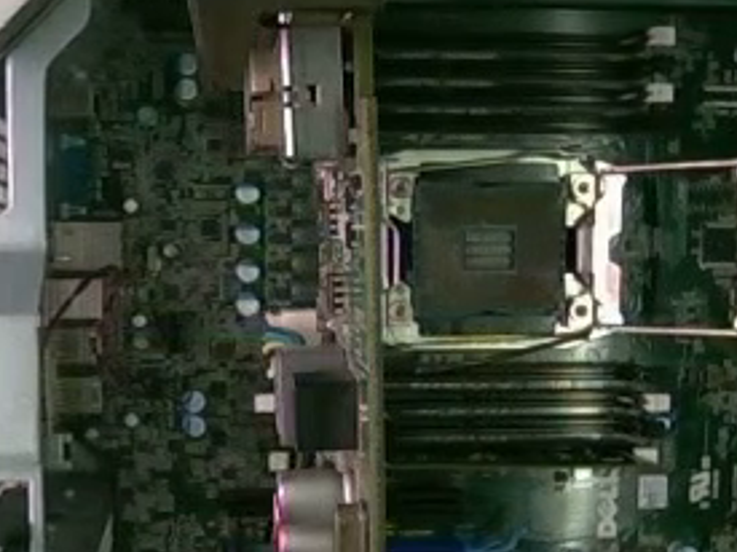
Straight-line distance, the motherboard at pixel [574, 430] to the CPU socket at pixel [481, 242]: 81 mm.
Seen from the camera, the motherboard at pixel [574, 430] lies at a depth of 414 mm.
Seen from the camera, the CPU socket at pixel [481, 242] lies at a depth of 409 mm.
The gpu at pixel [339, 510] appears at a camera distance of 130 mm.
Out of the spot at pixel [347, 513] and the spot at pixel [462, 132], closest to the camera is the spot at pixel [347, 513].
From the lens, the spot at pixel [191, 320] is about 393 mm away.
